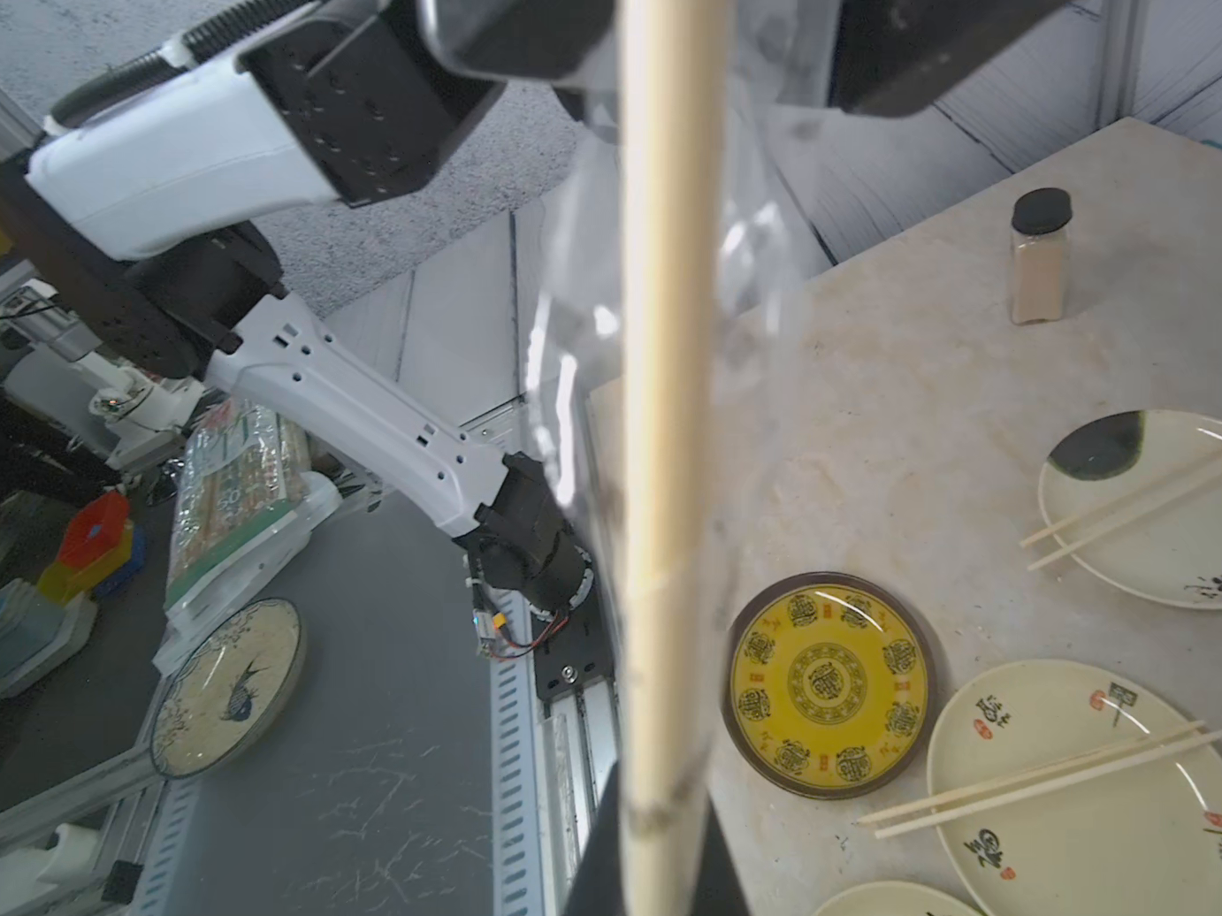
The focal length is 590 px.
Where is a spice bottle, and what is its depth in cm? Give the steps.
Location: (1043, 208)
Edge pixels: (1039, 321), (1042, 189)
Size in pixels = sqrt((1042 - 1039)^2 + (321 - 189)^2) = 132 px
Actual size ≈ 10.8 cm
Depth = focal length * actual size / size in pixels = 590 * 10.8 / 132 = 48.3 cm
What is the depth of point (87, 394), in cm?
117.3
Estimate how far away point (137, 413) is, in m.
1.052
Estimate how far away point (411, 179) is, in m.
0.233
